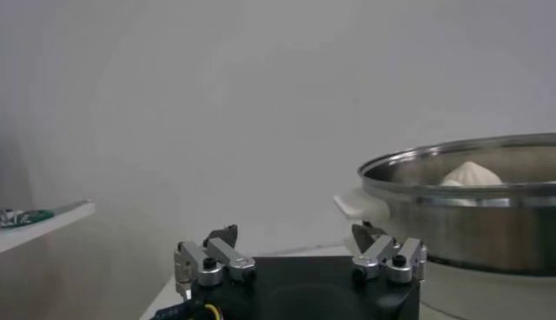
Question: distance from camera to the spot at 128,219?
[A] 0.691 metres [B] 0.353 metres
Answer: [A]

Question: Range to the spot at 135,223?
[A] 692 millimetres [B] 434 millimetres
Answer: [A]

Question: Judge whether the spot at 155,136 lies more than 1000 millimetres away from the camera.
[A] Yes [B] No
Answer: [B]

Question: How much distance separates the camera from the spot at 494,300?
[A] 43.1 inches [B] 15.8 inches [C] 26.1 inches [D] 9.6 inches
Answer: [D]

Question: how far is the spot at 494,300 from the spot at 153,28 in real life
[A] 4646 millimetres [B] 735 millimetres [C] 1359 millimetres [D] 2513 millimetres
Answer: [B]

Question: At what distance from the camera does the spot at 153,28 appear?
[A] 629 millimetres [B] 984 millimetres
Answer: [A]

